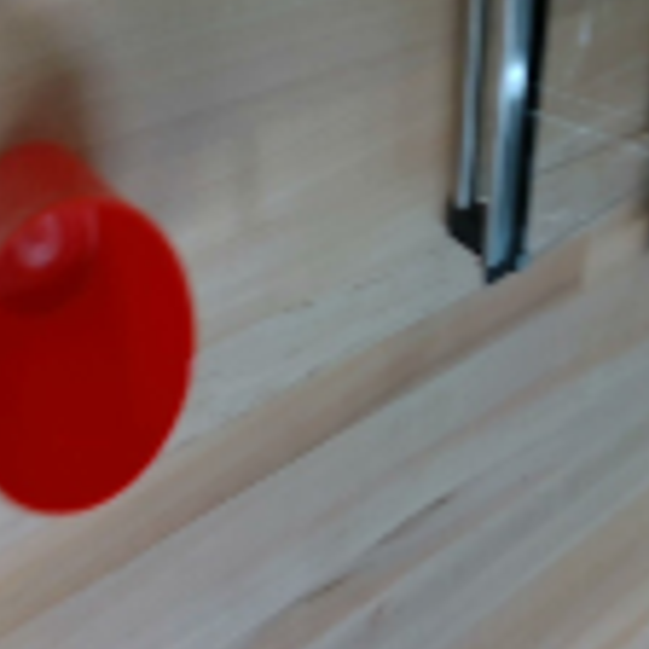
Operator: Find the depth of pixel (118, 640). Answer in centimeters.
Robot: 37.3 cm
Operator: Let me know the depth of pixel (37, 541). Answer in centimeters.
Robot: 33.3 cm
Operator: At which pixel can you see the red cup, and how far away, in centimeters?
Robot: (72, 333), 29.4 cm
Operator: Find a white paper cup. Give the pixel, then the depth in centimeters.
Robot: I can't answer that: there isn't a white paper cup in the photo.
